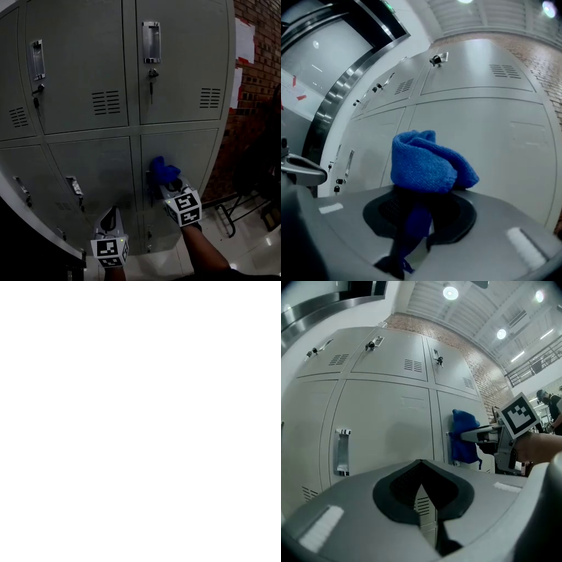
measured depth of the cloth located at (429, 162) - 7 centimetres.
point (466, 103) depth beyond point (461, 161) - 6 centimetres.
camera proximity point (385, 126) vs point (405, 183) - Point (405, 183).
point (375, 182) depth (from camera) - 16 centimetres.
